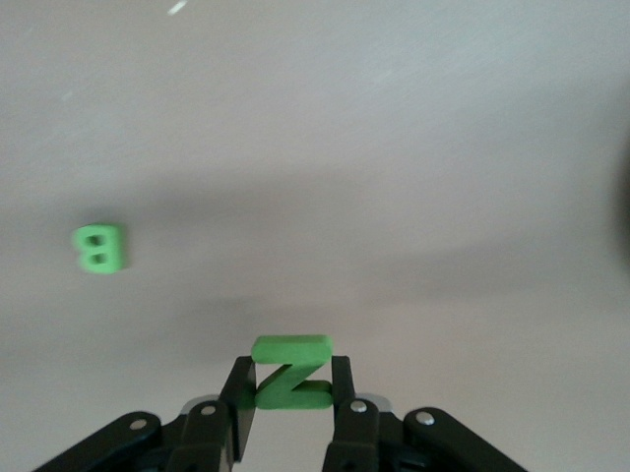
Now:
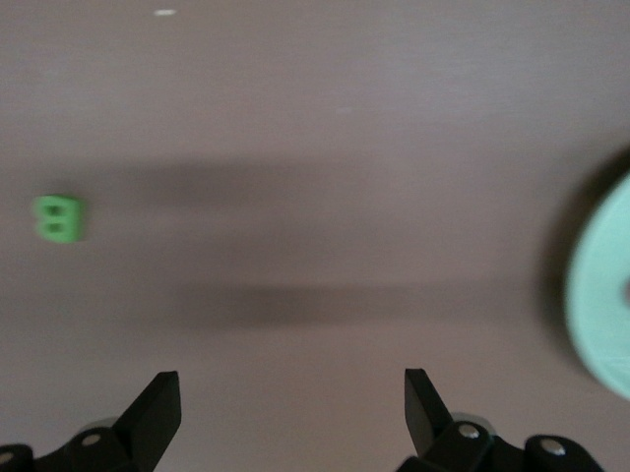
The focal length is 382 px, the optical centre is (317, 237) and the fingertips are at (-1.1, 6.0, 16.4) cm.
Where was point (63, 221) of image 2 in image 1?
[105, 250]
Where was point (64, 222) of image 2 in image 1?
[106, 252]
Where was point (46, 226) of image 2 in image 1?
[89, 258]
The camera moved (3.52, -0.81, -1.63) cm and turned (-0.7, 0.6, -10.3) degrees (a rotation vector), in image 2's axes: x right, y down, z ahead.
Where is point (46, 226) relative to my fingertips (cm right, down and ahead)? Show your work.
In image 1: (89, 258)
Lens distortion: small
Without the rotation = (89, 258) rotated by (0.7, -0.6, 10.3) degrees = (84, 212)
Parallax in x = 84 - 46 = 38 px
Pixels from centre = 84 - 317 = -233 px
Depth = (focal length * move right - pixels from centre * move ahead) / parallax = (382 * 3.52 - (-233) * (-1.63)) / 38 = (1344.64 - 379.79) / 38 = 964.85 / 38 = 25.4 cm
Right of the camera ≈ -18.2 cm
Down from the camera ≈ -0.7 cm
From the fingertips = (right, down, depth) - fingertips = (-18.2, -0.7, 25.4) - (-1.1, 6.0, 16.4) = (-17.1, -6.7, 9.0) cm
Between the fingers? no
